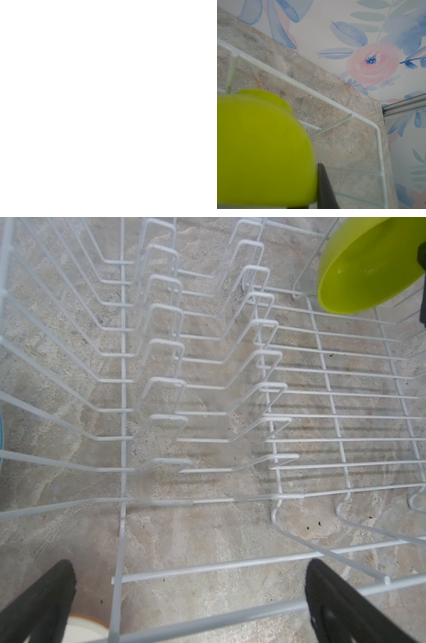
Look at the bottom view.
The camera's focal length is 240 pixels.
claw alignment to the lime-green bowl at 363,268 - 7.8 inches right, 4.9 inches up
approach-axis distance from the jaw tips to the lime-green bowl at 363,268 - 9.9 inches
